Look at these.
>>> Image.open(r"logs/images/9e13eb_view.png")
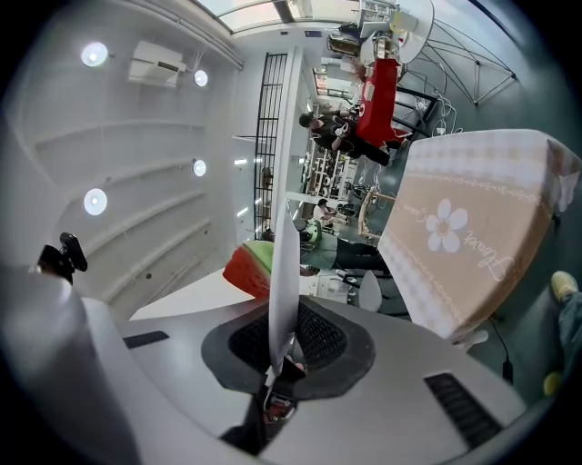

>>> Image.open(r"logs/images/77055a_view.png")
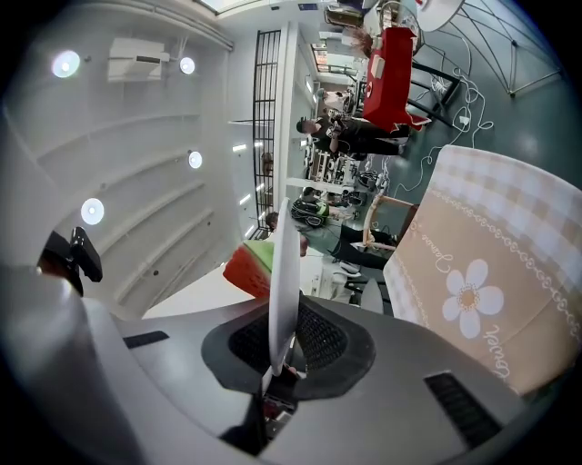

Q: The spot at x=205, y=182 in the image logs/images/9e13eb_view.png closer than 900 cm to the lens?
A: Yep.
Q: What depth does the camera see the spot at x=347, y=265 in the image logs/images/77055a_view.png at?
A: 251 cm from the camera.
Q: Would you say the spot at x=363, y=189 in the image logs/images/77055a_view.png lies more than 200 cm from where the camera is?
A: Yep.
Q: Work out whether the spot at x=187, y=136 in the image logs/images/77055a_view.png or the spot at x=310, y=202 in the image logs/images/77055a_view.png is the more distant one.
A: The spot at x=187, y=136 in the image logs/images/77055a_view.png is deeper.
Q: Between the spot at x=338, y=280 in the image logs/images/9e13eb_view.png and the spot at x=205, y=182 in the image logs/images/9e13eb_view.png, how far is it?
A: Close to 642 cm.
